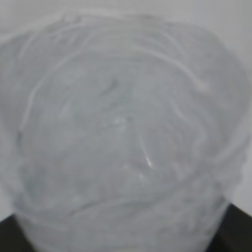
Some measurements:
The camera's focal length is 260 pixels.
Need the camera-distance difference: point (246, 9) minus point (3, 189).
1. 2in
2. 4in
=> 2
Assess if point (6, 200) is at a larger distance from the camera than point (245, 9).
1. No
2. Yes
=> 1
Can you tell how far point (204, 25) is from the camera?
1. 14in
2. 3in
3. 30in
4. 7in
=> 1
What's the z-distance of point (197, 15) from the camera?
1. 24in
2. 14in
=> 2
